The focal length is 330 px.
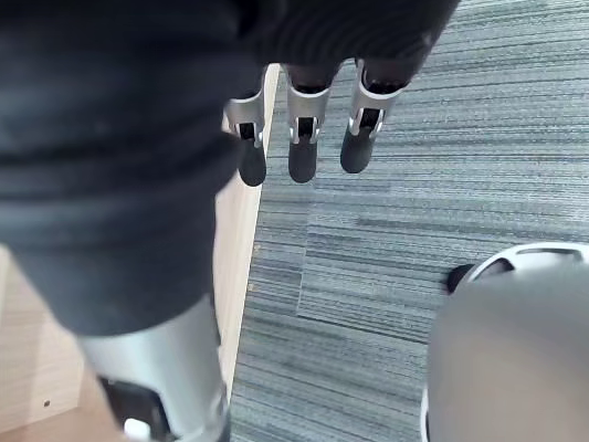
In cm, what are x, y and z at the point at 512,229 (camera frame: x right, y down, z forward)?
(32.0, 1.4, 53.1)

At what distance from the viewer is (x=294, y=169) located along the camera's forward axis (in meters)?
0.22

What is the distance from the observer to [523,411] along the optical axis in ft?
0.46

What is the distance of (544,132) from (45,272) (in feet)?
2.13

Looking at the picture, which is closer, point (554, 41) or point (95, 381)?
point (554, 41)

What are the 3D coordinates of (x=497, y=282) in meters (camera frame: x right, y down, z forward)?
(0.113, 0.035, 0.198)

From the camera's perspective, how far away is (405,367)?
54.8 centimetres

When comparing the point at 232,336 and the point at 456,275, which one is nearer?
the point at 456,275

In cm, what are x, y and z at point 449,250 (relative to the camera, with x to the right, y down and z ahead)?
(24.2, 4.8, 55.5)

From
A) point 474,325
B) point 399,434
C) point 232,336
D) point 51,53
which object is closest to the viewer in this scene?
point 51,53

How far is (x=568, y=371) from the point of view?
5.28 inches

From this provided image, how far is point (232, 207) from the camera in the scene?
651 mm

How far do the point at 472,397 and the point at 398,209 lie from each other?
454 millimetres

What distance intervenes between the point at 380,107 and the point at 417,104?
1.665 feet

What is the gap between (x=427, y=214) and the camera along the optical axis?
0.58 m

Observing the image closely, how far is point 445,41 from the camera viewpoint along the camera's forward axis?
0.61m

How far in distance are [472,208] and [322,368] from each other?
1.196 ft

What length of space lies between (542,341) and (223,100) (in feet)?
0.55

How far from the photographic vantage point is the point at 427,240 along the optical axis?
57.0 cm

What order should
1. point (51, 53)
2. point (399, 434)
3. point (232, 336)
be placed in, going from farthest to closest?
point (232, 336), point (399, 434), point (51, 53)

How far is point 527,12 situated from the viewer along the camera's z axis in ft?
1.89

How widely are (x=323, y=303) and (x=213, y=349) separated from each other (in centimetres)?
56.8
